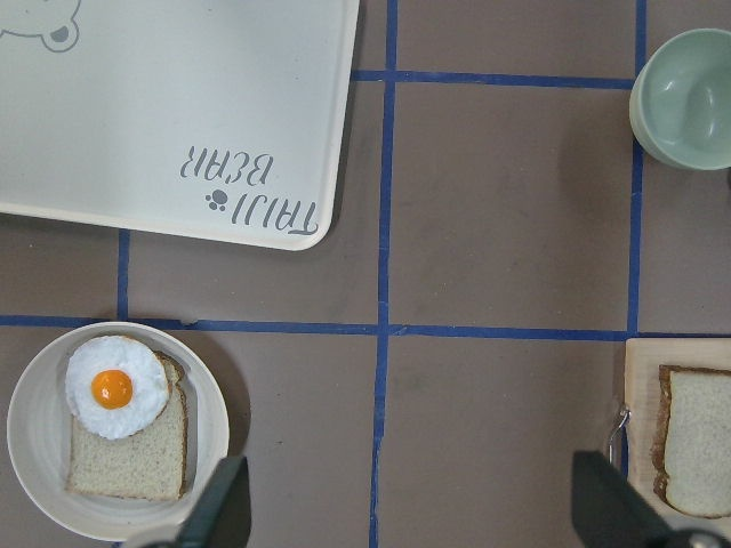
The fried egg — left of the gripper or not? Write 1 for yes and 0 for no.

1

What's the distance from my viewpoint to the fried egg?

0.469 m

